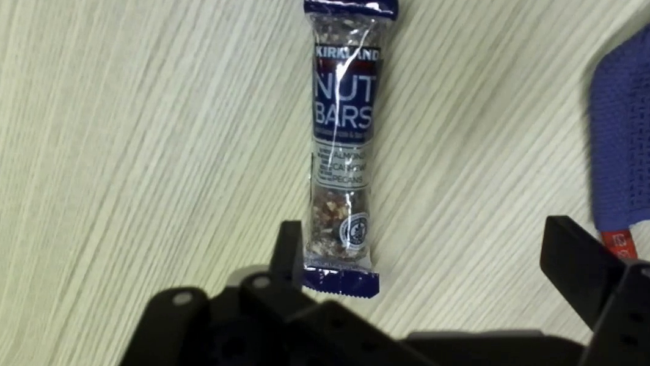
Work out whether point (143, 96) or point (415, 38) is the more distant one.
Point (143, 96)
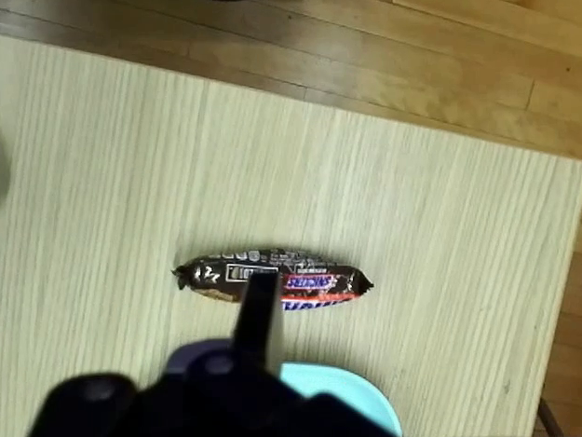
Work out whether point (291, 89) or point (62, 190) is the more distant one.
Point (291, 89)
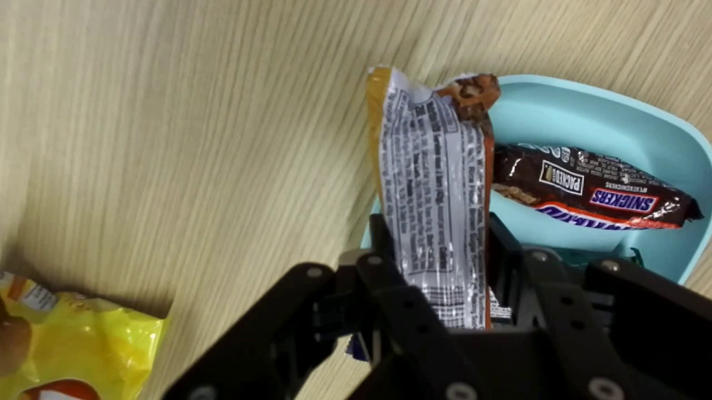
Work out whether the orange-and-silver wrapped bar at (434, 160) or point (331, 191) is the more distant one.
Point (331, 191)
